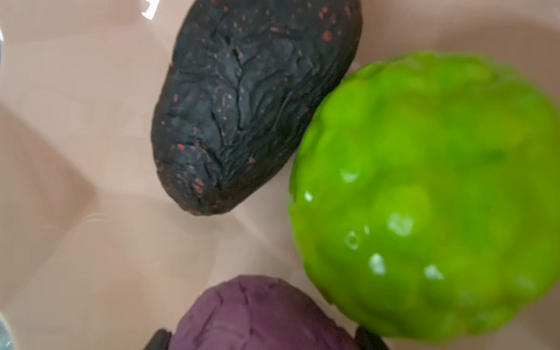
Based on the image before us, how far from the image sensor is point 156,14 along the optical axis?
125 millimetres

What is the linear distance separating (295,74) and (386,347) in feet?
0.224

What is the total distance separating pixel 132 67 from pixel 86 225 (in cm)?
6.2

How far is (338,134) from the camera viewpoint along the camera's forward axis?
7.2 centimetres

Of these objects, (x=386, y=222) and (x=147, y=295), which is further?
(x=147, y=295)

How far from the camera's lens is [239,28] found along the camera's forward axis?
8.6 cm

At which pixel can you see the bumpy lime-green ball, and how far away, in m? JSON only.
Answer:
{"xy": [439, 197], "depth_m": 0.060}

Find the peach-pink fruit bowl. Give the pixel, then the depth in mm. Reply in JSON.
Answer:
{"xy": [38, 74], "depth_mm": 115}

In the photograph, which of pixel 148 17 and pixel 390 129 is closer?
pixel 390 129

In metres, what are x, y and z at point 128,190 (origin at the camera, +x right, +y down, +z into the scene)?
(-0.063, 0.006, 0.134)

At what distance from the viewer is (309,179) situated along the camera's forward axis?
2.99 inches

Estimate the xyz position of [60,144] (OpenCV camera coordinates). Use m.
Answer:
(-0.085, -0.011, 0.122)

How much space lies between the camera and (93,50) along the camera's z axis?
12.1 cm

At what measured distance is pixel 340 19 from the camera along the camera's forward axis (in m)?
0.084

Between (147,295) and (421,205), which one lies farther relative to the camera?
(147,295)

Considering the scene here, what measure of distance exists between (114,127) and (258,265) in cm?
8.0

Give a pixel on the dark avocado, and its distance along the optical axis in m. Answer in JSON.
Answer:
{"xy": [257, 69], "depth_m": 0.086}

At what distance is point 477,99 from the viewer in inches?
2.56

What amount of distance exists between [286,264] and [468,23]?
105 millimetres

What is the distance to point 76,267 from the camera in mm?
121
